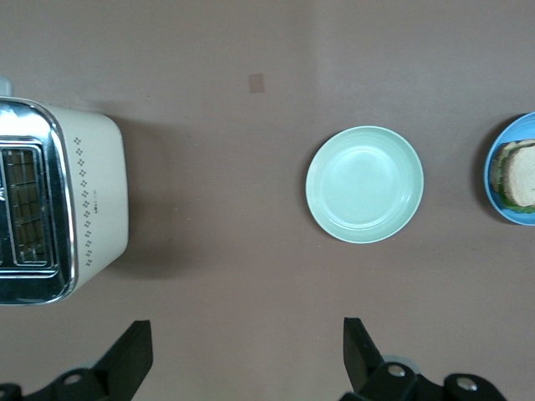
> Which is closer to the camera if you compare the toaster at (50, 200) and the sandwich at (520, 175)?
The toaster.
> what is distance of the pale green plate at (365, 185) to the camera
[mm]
I'd estimate 556 mm.
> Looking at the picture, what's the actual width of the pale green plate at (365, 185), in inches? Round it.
I'd say 8 in.
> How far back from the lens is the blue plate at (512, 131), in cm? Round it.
Maybe 55 cm.
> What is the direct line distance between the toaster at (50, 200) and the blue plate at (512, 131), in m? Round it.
About 0.70 m apart.
